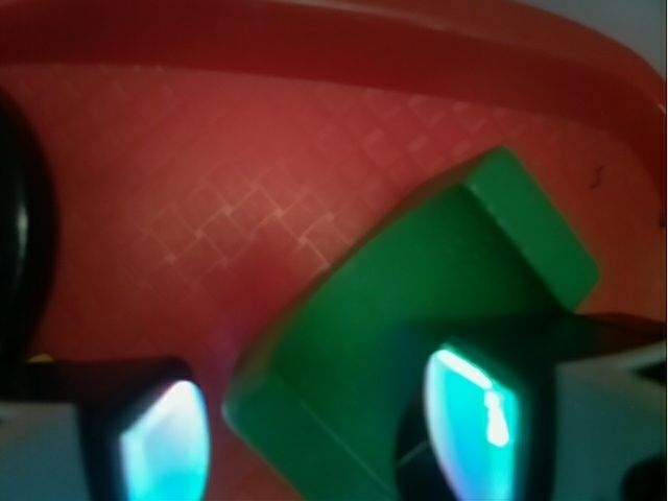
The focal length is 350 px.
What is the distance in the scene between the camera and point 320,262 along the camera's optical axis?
0.249 feet

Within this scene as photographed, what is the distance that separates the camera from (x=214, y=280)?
0.07 m

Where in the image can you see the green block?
(418, 292)

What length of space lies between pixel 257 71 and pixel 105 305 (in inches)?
2.36

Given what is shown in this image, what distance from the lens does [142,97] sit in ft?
0.24

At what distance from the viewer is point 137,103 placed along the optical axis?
72mm

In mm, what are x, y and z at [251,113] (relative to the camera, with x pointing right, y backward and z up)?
(-15, -75, 31)

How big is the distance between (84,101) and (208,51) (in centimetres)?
2.9

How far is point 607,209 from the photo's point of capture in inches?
3.41

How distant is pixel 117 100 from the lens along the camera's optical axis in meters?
0.07

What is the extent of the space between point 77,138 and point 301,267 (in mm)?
55

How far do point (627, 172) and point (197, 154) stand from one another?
114mm

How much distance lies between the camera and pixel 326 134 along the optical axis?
0.08 m

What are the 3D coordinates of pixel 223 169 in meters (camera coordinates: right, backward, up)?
(-0.020, -0.074, 0.019)

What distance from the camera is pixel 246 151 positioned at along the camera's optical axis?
75 mm
